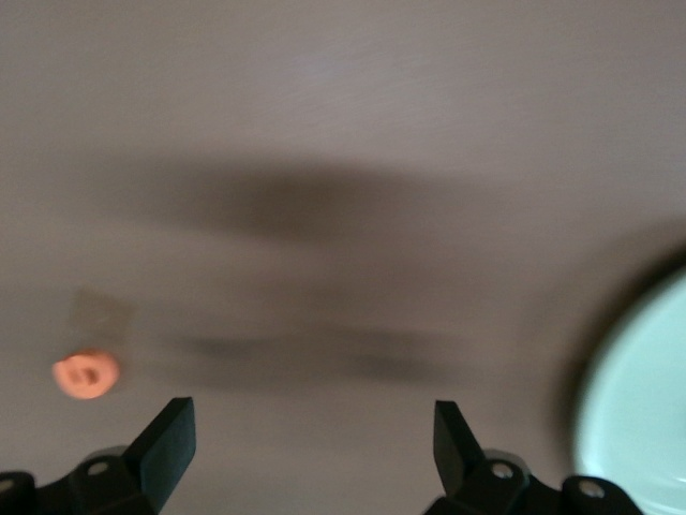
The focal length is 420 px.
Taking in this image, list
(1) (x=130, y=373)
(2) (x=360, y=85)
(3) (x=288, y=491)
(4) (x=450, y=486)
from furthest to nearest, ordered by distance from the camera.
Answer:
1. (3) (x=288, y=491)
2. (1) (x=130, y=373)
3. (2) (x=360, y=85)
4. (4) (x=450, y=486)

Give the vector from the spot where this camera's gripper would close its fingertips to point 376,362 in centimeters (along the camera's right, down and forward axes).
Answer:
(2.7, -0.6, 5.2)

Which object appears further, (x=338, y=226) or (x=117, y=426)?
(x=117, y=426)

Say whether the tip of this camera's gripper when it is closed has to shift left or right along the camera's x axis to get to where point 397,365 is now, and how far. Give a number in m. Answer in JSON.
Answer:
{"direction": "right", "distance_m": 0.038}

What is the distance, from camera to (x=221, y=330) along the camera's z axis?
211mm

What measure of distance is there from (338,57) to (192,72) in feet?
0.209

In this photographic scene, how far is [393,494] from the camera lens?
9.37 inches

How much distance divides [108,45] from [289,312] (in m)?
0.143

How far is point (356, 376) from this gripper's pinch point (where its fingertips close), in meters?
0.057

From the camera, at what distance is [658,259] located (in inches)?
7.89

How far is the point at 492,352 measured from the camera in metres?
0.214

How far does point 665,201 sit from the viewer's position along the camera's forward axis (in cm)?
19.4

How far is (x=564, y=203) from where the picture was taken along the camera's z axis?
0.194 m

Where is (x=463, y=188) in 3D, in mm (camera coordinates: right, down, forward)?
(55, -33, 193)

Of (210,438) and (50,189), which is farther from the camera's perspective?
(210,438)

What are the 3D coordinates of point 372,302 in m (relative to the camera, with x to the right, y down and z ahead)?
(0.013, 0.021, 0.208)

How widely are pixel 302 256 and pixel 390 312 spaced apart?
0.052 meters

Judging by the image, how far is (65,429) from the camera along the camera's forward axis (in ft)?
0.742

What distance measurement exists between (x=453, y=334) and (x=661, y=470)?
0.141m

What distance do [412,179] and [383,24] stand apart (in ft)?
0.220

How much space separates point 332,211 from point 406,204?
3.5 cm

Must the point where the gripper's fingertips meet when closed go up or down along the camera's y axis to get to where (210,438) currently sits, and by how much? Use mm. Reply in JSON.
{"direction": "down", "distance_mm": 39}

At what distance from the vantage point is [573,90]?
182 mm

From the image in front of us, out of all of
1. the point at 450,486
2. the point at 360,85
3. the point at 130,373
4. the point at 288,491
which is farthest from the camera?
the point at 288,491

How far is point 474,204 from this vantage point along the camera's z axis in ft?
0.639

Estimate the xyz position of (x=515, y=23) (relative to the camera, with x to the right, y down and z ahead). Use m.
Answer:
(0.072, -0.100, 0.175)
